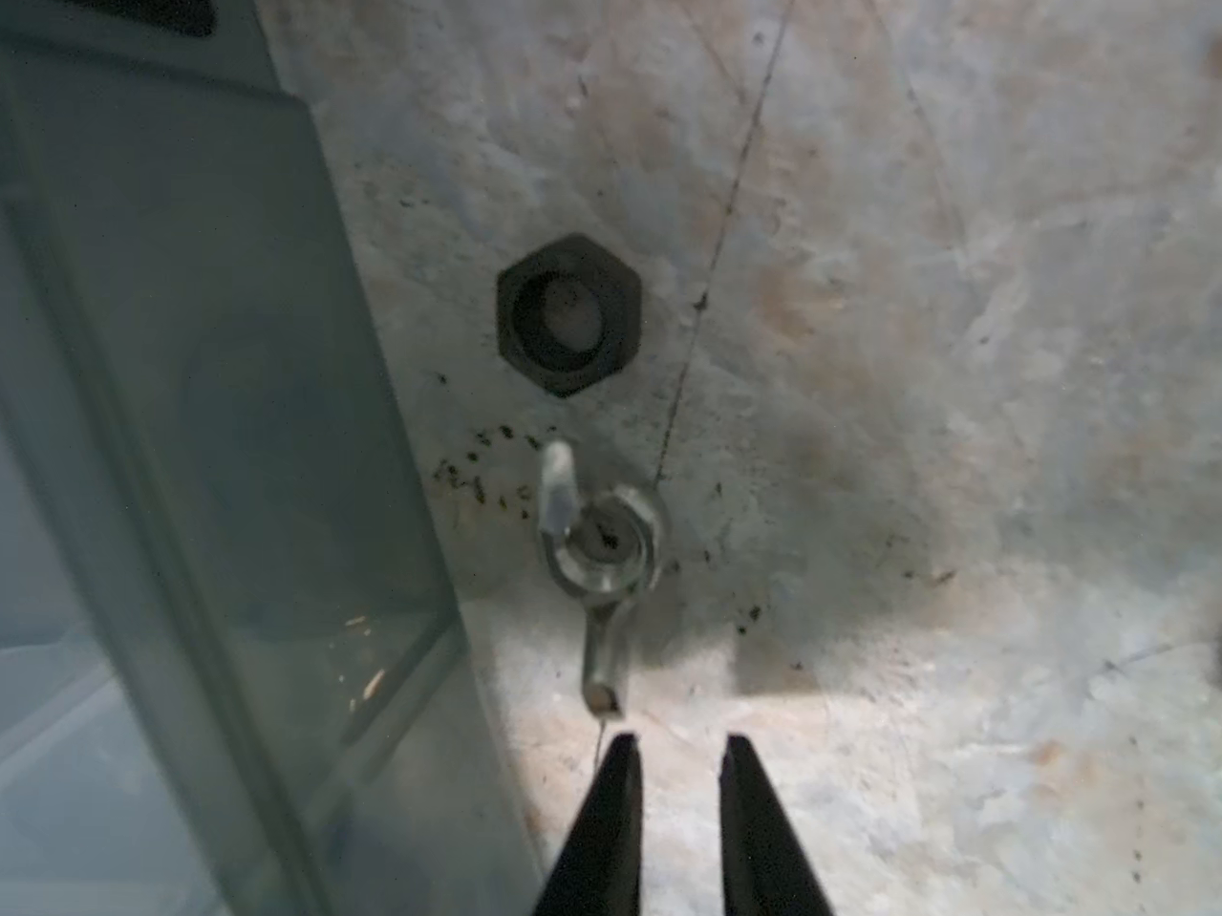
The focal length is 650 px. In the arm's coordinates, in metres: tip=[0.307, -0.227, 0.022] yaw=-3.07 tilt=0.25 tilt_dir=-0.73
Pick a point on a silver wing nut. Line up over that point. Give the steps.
Silver wing nut: at (599, 551)
Spot straight below the gripper: (689, 690)
Error right in the image ≈ -0.014 m
Error up in the image ≈ 0.023 m
Image right, in the arm's axes = (cos(yaw), sin(yaw)) = (cos(-3.07), sin(-3.07)) = (-0.997, -0.072)
Image up, in the arm's axes = (-sin(yaw), cos(yaw)) = (0.072, -0.997)
Move = error right × image right + error up × image up = -0.014 × (-0.997, -0.072) + 0.023 × (0.072, -0.997) = (0.016, -0.022) m
New position = tip + move = (0.307, -0.227) + (0.016, -0.022) = (0.323, -0.249) m
Distance to move = √(0.016² + (-0.022)²) = 0.027 m
Lined up before moving (within 0.02 m)? 0.027 ≥ 0.02, so no
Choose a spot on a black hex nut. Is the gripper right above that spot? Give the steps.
Black hex nut: at (569, 314)
Spot straight below the gripper: (689, 690)
Error right in the image ≈ -0.016 m
Error up in the image ≈ 0.059 m
Image right, in the arm's axes = (cos(yaw), sin(yaw)) = (cos(-3.07), sin(-3.07)) = (-0.997, -0.072)
Image up, in the arm's axes = (-sin(yaw), cos(yaw)) = (0.072, -0.997)
Move = error right × image right + error up × image up = -0.016 × (-0.997, -0.072) + 0.059 × (0.072, -0.997) = (0.020, -0.058) m
New position = tip + move = (0.307, -0.227) + (0.020, -0.058) = (0.327, -0.285) m
Distance to move = √(0.020² + (-0.058)²) = 0.061 m
Lined up (within 0.02 m)? 0.061 ≥ 0.02, so no
